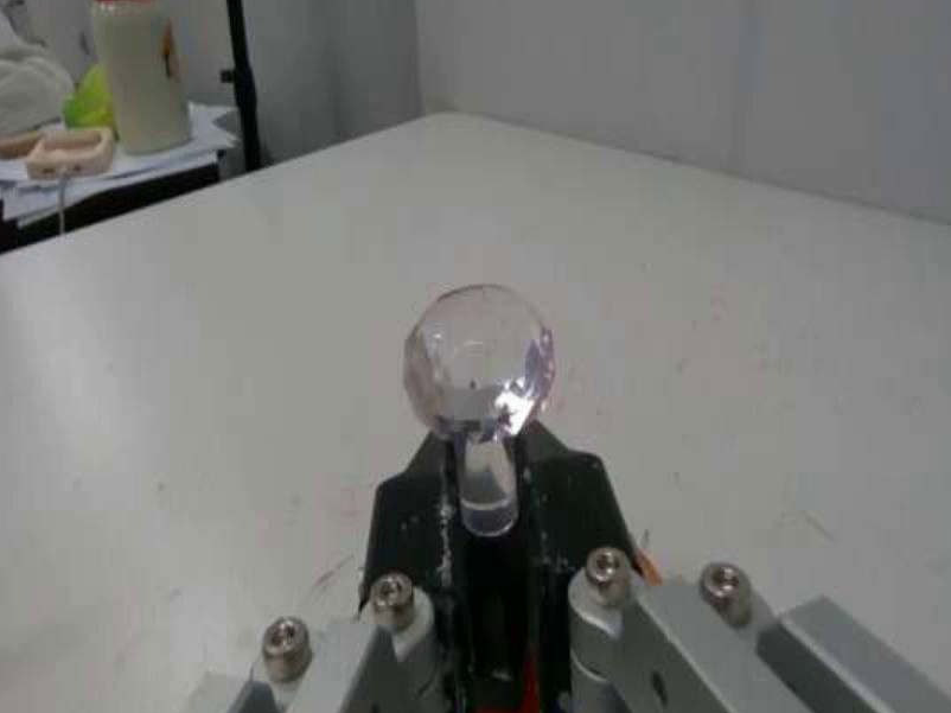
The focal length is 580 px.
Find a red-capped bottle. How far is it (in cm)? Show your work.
Pixel: (135, 49)
Edges: (95, 52), (172, 36)
Size in pixels = sqrt((172 - 95)^2 + (52 - 36)^2) = 79 px
True size ≈ 8.5 cm
Distance = focal length * true size / size in pixels = 580 * 8.5 / 79 = 62.4 cm
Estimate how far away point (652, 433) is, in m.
0.220
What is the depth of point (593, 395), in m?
0.237
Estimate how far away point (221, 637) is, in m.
0.168
